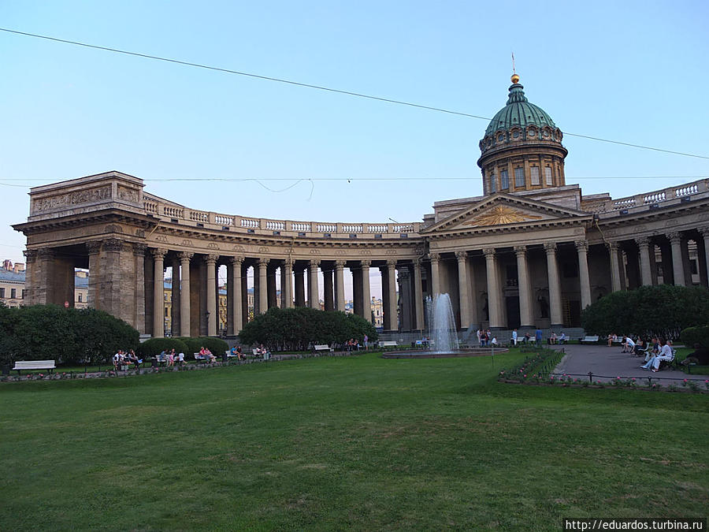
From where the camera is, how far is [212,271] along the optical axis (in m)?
53.3

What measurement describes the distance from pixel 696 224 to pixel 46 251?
55.6 m

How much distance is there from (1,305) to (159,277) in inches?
752

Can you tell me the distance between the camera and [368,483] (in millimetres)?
8305

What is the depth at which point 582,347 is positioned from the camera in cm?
4009

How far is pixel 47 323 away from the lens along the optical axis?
99.1 feet

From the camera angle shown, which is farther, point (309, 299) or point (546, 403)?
point (309, 299)

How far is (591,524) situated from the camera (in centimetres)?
659

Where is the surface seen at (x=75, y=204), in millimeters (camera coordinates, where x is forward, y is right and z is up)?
(45875, -22738, 5003)

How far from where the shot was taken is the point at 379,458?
9.71 meters

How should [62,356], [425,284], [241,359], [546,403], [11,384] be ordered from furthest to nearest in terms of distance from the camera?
1. [425,284]
2. [241,359]
3. [62,356]
4. [11,384]
5. [546,403]

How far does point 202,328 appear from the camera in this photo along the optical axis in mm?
53875

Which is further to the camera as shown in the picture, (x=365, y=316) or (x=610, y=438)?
(x=365, y=316)

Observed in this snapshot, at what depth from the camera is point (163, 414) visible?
15125 mm

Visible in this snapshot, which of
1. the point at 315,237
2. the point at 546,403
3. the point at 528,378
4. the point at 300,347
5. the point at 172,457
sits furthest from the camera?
the point at 315,237

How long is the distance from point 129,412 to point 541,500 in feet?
39.3

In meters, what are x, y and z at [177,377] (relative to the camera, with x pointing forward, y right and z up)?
(26.83, -8.42, -5.29)

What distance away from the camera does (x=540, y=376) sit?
19312 mm

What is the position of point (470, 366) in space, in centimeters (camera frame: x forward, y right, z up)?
(2609, 538, -467)

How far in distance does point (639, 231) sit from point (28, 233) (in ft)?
181

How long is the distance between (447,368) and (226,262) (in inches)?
1426

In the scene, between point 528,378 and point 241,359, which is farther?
point 241,359

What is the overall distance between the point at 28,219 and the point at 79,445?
43.1m
